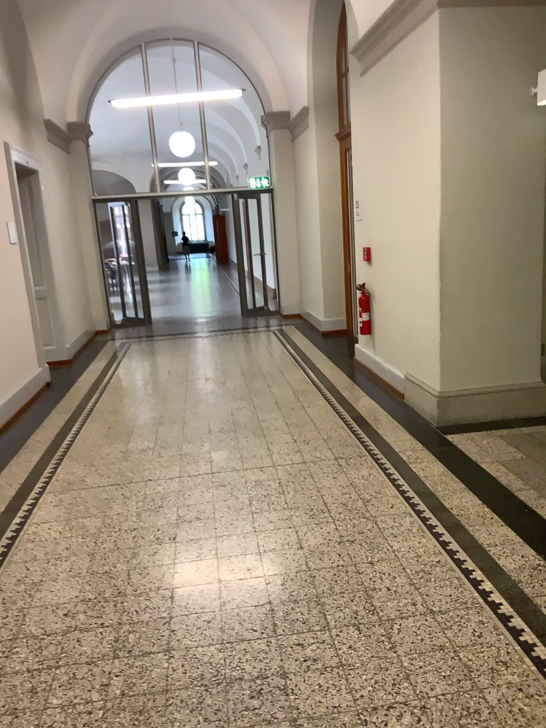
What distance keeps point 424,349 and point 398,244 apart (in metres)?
0.93

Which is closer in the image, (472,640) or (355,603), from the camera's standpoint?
(472,640)

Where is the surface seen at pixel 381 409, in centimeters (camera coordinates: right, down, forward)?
(85, 38, 482)

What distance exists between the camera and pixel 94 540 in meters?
3.05

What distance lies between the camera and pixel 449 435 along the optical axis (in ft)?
13.8

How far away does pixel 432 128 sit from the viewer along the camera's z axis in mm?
4137

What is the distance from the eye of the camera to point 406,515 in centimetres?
310

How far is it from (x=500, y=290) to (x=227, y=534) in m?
2.63

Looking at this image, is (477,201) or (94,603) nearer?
(94,603)

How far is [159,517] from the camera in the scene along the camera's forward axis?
128 inches

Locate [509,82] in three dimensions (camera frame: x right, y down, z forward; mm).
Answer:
(1559, -1854, 4016)

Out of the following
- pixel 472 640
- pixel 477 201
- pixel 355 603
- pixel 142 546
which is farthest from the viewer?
pixel 477 201

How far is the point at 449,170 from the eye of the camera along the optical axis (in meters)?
4.07

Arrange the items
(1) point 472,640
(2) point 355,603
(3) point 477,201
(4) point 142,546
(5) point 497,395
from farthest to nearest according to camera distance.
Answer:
(5) point 497,395, (3) point 477,201, (4) point 142,546, (2) point 355,603, (1) point 472,640

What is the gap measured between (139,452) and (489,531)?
2392 mm

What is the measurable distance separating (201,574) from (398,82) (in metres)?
3.76

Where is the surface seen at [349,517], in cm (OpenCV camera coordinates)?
(39, 80, 311)

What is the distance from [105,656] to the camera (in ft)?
7.25

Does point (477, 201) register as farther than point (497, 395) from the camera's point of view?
No

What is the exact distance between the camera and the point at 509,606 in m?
2.33

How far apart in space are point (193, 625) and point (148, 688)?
1.11 feet

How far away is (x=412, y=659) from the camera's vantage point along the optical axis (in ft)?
6.85

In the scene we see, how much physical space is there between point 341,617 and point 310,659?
0.25 meters
